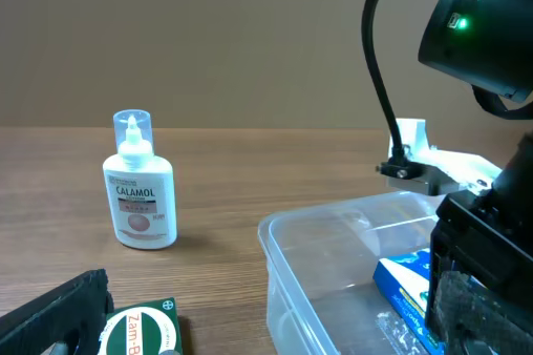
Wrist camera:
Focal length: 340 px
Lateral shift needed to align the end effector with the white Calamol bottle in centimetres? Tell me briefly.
About 12.0 cm left.

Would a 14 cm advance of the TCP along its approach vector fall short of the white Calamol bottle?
yes

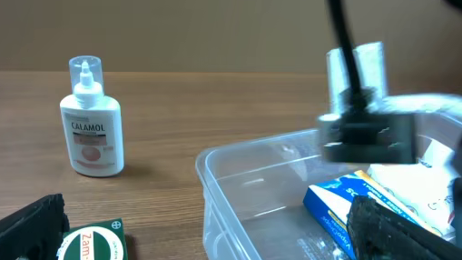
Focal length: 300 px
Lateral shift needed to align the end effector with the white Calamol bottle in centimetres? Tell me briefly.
About 12.1 cm left.

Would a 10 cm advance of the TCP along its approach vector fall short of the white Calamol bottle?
yes

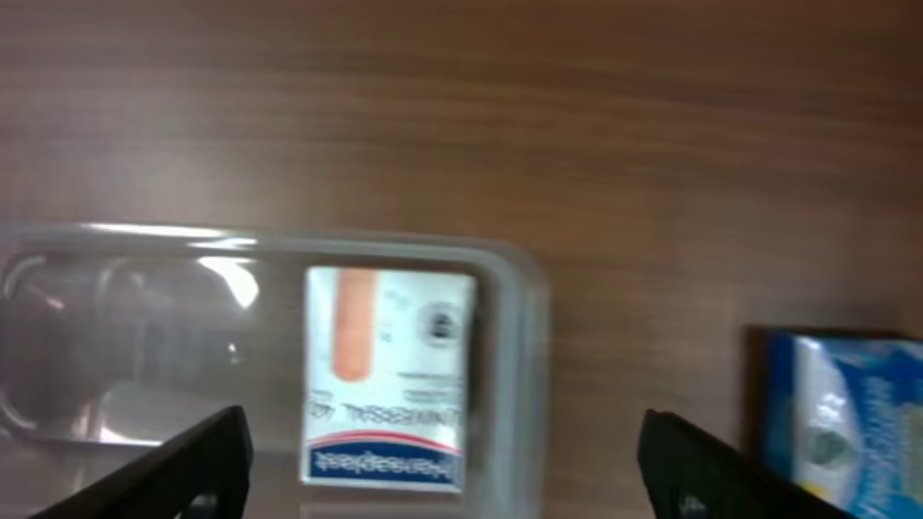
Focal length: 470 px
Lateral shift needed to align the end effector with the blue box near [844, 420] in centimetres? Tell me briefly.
About 19.6 cm right.

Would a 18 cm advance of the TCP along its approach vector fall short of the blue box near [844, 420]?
no

